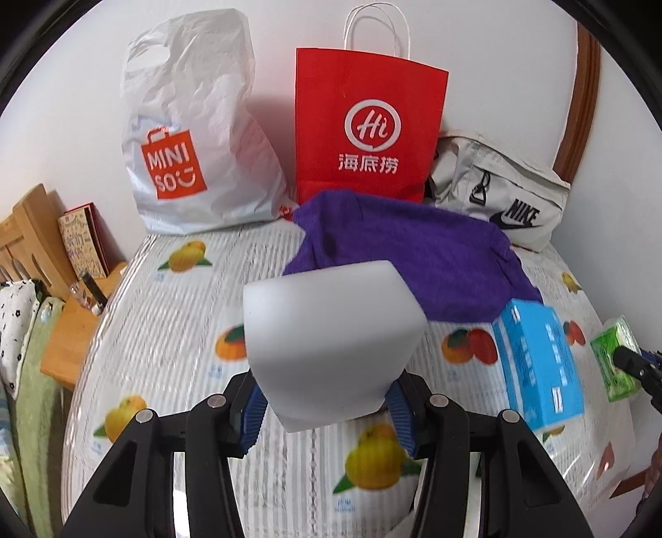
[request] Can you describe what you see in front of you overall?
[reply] I see a table with a fruit-patterned cover, holding several bags, a piece of purple fabric and a blue box, with a white block between my gripper's jaws. Another black gripper is partly visible at the right near a green packet. On the left, there is part of a bed and a small wooden surface with a few items on it.
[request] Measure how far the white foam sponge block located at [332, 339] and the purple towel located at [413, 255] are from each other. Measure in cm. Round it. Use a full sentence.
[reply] distance from the white foam sponge block located at [332, 339] to the purple towel located at [413, 255] is roughly 32cm
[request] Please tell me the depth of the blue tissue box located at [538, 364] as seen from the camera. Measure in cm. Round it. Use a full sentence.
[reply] The estimated depth of the blue tissue box located at [538, 364] from the camera is 19cm.
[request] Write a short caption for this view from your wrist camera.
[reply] A black gripper with a white block between its jaws above a fruit-patterned table with bags at the back.
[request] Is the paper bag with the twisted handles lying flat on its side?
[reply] No, it is standing upright.
